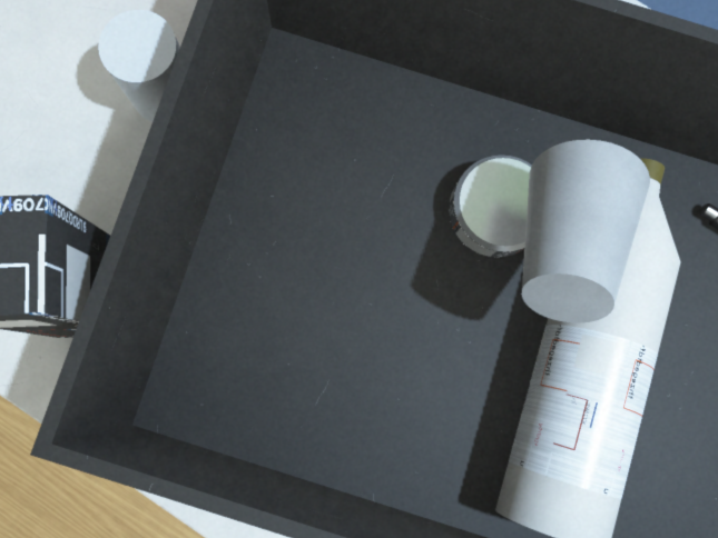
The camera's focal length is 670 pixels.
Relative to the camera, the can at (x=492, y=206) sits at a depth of 57.5 centimeters.
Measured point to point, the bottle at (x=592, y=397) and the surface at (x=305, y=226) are 27.8 centimeters apart.
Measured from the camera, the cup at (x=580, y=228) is 45.3 centimeters away.
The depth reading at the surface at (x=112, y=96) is 61.7 centimeters.
